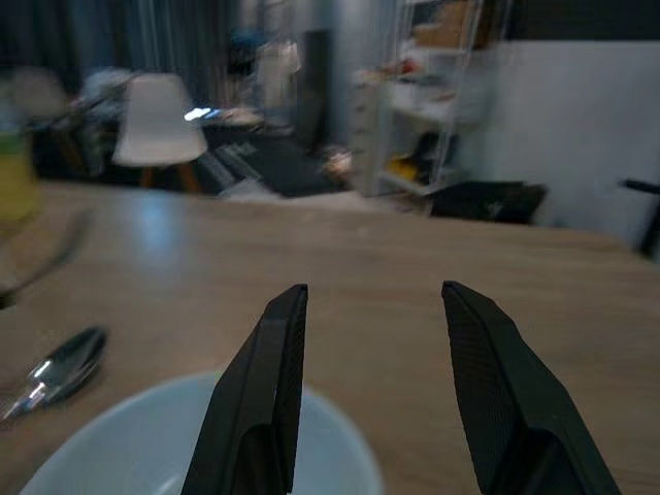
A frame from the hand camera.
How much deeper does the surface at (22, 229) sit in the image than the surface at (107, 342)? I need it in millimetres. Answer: Around 154 mm, I think.
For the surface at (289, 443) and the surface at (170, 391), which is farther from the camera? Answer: The surface at (170, 391) is the more distant one.
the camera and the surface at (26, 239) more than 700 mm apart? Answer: No.
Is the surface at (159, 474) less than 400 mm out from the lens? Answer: Yes.
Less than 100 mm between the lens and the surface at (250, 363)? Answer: Yes.
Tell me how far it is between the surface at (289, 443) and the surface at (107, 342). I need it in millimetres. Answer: The distance is about 267 mm.
